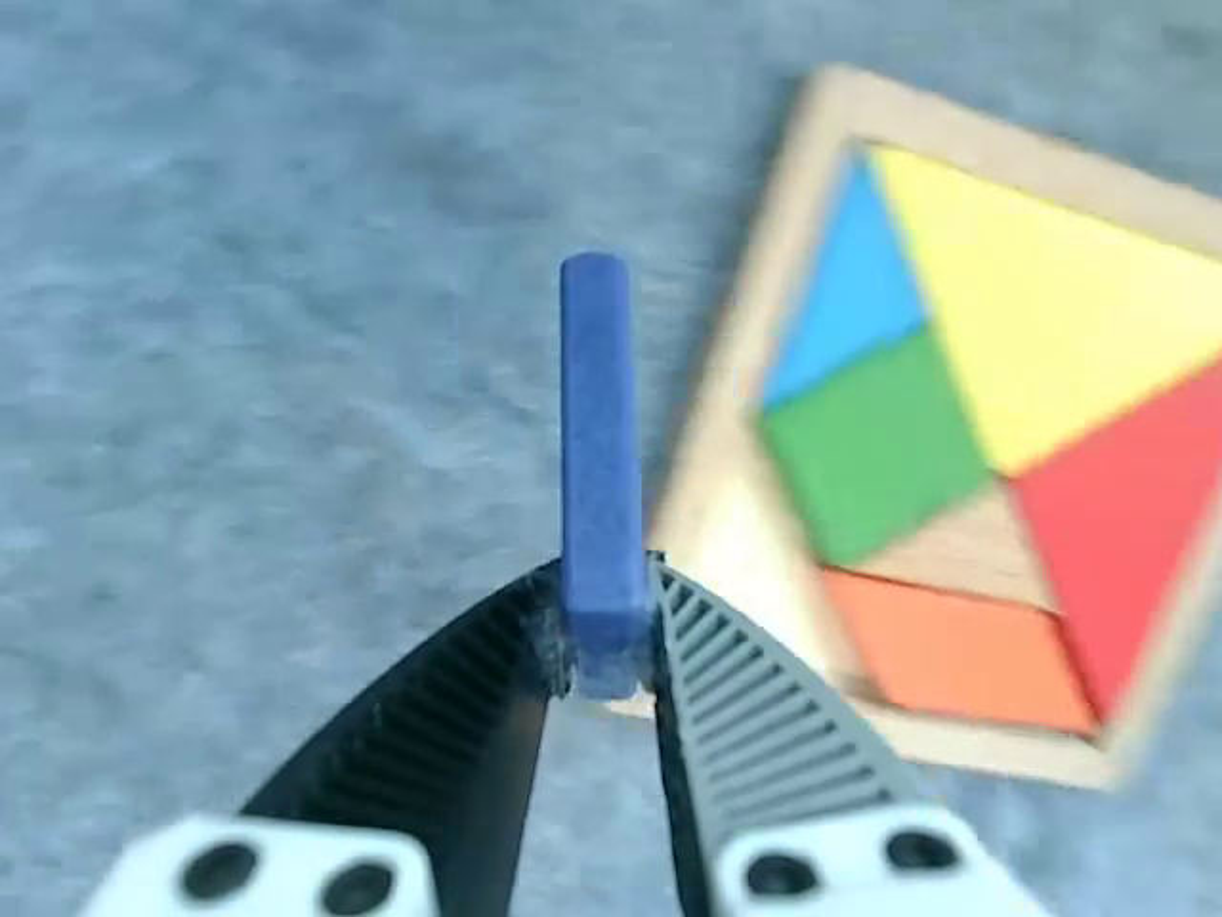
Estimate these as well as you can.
Width across the green square at (875,449), please. 0.03 m
How long would a straight line from the red triangle at (1114,507) to the green square at (875,449) be? 0.05 m
Distance of the red triangle at (1114,507) from the lens? 0.17 m
